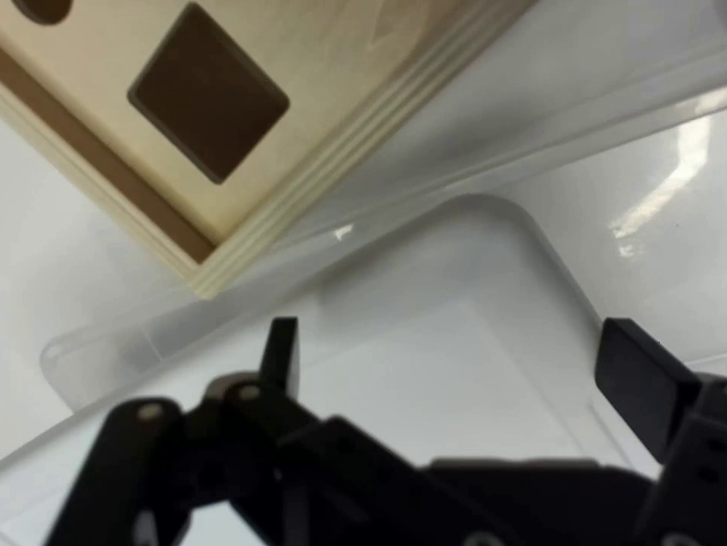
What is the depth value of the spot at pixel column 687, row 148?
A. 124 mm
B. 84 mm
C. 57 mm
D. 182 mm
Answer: D.
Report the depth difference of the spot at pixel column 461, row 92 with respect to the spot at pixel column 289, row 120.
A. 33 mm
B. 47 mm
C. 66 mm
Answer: A.
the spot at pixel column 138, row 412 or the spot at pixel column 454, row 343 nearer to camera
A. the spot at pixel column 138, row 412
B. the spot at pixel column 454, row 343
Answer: A.
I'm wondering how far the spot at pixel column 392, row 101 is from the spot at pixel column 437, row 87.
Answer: 10 mm.
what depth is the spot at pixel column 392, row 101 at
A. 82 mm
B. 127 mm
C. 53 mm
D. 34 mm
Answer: B.
